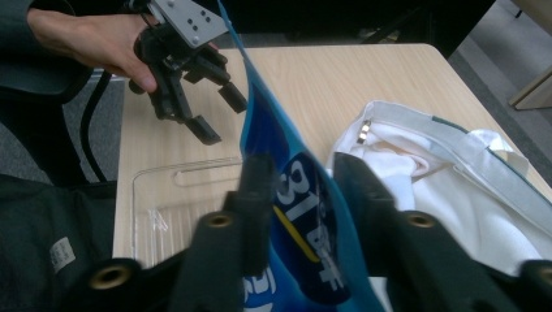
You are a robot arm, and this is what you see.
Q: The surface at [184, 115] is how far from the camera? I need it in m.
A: 0.308 meters.
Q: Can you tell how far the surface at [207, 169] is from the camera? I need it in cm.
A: 36.4 centimeters.
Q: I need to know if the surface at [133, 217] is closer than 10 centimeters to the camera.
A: No.
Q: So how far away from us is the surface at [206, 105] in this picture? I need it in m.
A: 0.422 meters.
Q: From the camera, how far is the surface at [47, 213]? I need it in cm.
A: 36.8 centimeters.
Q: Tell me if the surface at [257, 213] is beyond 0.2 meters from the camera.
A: No.
